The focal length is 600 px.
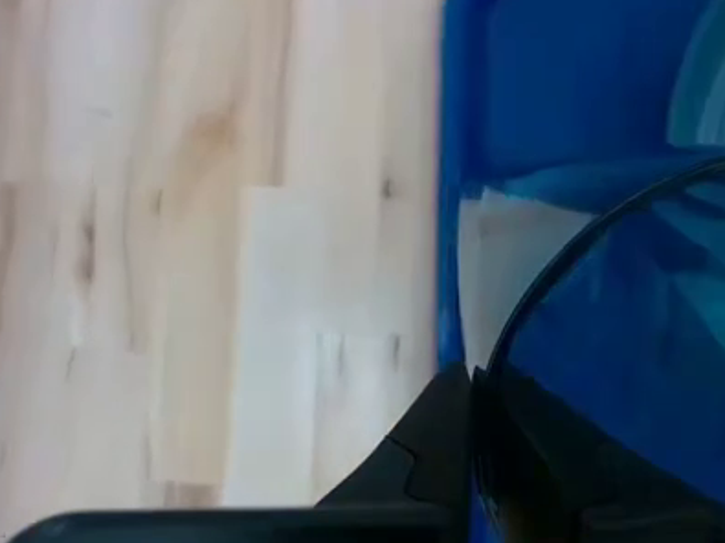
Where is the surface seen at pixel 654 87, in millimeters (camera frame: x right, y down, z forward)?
(135, -86, 265)

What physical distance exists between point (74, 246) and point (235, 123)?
0.104 meters

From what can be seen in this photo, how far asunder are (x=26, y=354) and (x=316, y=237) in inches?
6.39

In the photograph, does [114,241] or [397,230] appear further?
[114,241]

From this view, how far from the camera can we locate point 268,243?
0.298 m

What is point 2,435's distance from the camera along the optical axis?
1.041 feet

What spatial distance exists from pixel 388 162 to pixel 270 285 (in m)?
0.083

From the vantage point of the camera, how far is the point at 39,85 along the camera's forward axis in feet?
1.086

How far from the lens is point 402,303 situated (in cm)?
28.2

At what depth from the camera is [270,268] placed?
296mm

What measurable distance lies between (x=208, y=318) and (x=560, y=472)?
0.257 meters

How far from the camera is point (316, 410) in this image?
28.6 cm

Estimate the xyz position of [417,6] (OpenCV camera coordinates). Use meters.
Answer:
(0.028, -0.130, 0.293)

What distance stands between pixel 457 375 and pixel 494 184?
18.7 centimetres

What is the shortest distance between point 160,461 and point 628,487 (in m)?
0.280

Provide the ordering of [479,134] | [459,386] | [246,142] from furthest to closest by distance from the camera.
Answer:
1. [246,142]
2. [479,134]
3. [459,386]

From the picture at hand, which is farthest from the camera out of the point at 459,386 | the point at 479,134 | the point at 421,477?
the point at 479,134

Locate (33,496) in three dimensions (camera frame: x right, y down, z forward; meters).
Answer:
(-0.164, 0.113, 0.311)

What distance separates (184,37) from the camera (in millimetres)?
317

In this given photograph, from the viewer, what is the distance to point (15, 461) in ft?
1.032

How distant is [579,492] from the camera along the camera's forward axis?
59mm

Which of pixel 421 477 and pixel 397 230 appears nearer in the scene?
pixel 421 477

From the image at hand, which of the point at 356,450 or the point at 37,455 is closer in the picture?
the point at 356,450
